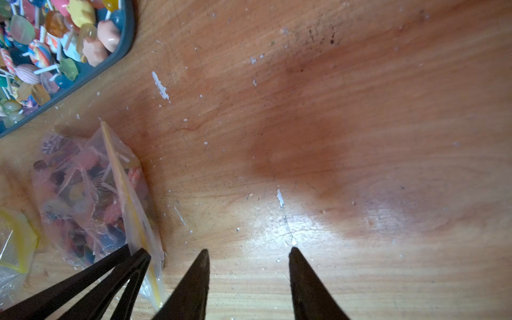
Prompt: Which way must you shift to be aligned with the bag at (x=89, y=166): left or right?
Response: left

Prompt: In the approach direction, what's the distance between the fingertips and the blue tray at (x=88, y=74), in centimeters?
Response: 13.2

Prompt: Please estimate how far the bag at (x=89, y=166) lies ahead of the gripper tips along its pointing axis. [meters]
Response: 0.107

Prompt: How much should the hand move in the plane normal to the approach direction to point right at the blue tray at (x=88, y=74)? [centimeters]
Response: left 16.6 and up 7.6

